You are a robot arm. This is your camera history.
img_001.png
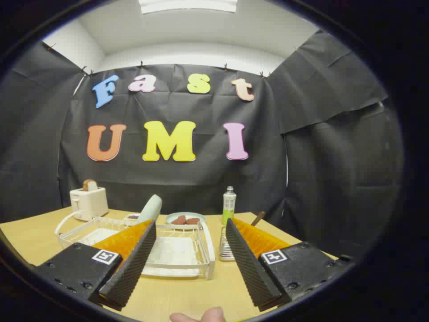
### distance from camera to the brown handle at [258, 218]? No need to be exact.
It's roughly 328 millimeters from the lens.

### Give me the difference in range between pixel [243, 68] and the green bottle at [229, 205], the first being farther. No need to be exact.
About 509 millimeters.

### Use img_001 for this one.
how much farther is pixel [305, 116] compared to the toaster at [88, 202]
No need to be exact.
My estimate is 390 millimeters.

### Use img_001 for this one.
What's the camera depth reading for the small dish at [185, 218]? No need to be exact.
Around 640 millimeters.

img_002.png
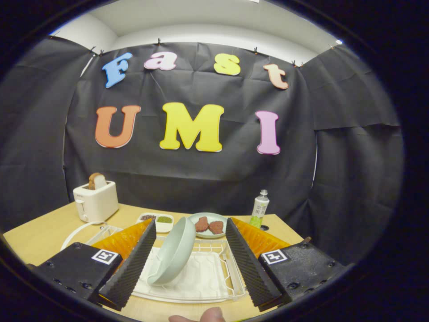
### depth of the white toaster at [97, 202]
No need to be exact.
I'd say 391 millimeters.

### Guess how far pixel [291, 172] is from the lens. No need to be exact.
861 millimeters from the camera.

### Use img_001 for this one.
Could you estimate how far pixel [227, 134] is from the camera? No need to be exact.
It's 996 millimeters away.

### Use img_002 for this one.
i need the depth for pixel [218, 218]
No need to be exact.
It's 630 millimeters away.

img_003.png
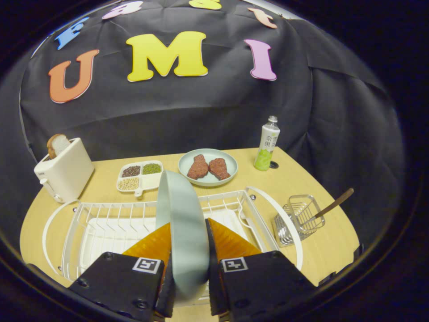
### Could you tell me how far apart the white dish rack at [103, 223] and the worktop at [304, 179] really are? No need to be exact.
That's roughly 662 millimeters.

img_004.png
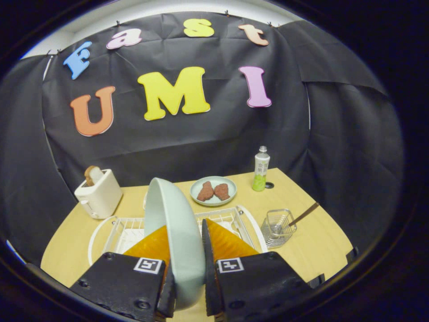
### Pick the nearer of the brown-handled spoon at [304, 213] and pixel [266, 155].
The brown-handled spoon at [304, 213] is in front.

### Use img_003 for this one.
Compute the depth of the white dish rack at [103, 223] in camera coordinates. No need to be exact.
The white dish rack at [103, 223] sits about 237 millimeters away.

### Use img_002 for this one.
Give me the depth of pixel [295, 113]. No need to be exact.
The camera is 854 millimeters from pixel [295, 113].

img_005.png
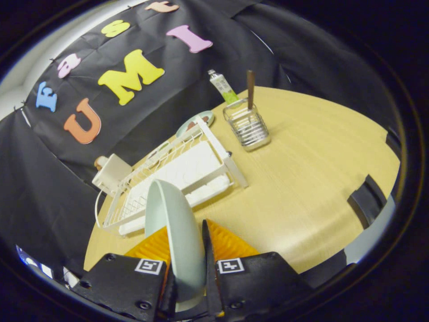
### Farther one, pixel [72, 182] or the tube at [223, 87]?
pixel [72, 182]

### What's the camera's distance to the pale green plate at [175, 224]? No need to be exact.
Somewhere near 91 millimeters.

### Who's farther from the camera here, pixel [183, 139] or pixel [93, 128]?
Pixel [93, 128] is further away.

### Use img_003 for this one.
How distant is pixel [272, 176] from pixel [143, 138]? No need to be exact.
It comes to 577 millimeters.

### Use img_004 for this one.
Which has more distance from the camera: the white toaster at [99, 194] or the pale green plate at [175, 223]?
the white toaster

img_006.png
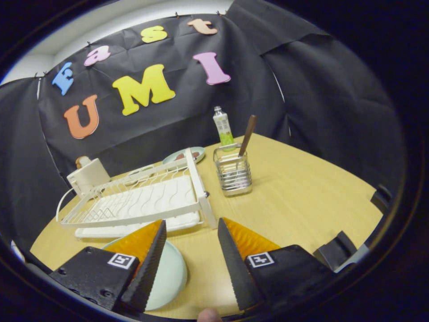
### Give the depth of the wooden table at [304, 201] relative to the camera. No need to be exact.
207 millimeters from the camera.

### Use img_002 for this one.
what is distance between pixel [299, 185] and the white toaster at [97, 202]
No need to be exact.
Just about 1143 millimeters.

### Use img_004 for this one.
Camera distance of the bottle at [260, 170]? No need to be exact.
Close to 551 millimeters.

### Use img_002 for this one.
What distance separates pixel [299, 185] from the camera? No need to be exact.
It's about 865 millimeters away.

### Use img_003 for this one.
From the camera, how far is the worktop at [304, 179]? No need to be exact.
470 millimeters or so.

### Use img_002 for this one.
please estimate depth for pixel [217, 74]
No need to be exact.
It's roughly 785 millimeters from the lens.

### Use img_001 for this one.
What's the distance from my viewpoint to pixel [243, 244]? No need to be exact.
About 91 millimeters.

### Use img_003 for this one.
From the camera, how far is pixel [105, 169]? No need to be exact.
Looks like 462 millimeters.

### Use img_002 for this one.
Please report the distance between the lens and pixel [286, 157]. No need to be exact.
Estimated at 856 millimeters.

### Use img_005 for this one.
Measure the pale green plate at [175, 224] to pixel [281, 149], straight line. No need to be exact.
Roughly 250 millimeters in a straight line.

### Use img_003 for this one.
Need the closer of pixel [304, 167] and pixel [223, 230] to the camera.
Pixel [223, 230] is closer.

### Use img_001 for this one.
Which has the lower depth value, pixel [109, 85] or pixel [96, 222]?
Pixel [96, 222] is in front.

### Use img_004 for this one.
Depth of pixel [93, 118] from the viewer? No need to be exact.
I'd say 567 millimeters.

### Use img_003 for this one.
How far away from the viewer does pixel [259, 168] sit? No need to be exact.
The camera is 504 millimeters from pixel [259, 168].

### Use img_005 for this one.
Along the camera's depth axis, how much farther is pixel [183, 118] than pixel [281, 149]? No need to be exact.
That's about 546 millimeters.

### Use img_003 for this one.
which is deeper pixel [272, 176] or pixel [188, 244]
Pixel [272, 176] is farther.

